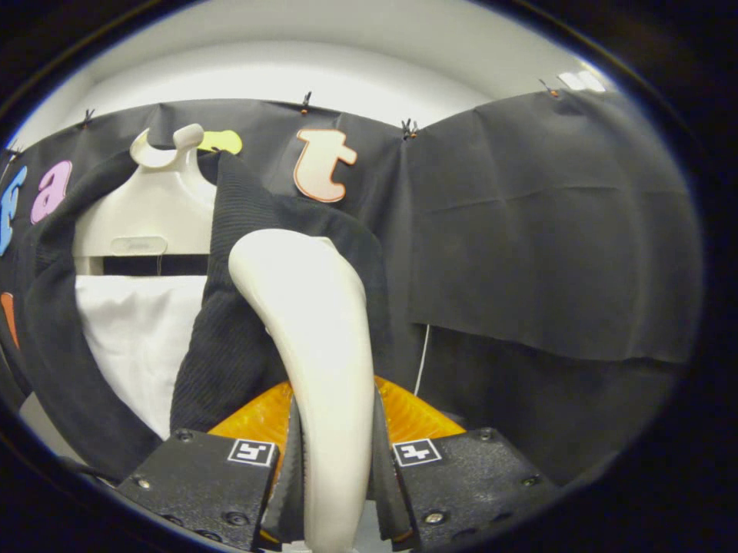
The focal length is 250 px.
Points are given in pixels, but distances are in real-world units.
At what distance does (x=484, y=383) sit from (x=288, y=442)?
677 millimetres

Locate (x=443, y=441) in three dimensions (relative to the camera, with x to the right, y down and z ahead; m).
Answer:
(0.029, 0.066, 0.065)

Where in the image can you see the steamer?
(311,330)

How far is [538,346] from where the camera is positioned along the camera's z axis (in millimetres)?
419

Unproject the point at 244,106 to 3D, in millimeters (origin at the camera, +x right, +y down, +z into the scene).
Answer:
(-347, -591, 487)

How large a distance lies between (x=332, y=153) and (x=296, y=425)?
2.509ft

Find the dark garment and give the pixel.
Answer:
[225, 338]

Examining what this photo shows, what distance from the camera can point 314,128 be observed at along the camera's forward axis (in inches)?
24.97

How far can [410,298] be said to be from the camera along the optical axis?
2.556ft

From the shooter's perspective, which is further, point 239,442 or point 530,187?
point 530,187

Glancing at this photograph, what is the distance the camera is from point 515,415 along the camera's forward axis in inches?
18.14

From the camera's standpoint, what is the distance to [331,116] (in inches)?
25.97

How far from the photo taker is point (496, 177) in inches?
19.10

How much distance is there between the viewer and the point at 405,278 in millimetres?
786

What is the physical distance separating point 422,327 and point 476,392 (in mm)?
310

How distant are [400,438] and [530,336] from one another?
50.0 cm

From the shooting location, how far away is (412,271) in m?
0.778

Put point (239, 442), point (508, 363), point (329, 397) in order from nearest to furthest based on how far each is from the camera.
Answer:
point (239, 442), point (329, 397), point (508, 363)

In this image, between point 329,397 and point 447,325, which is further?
point 447,325
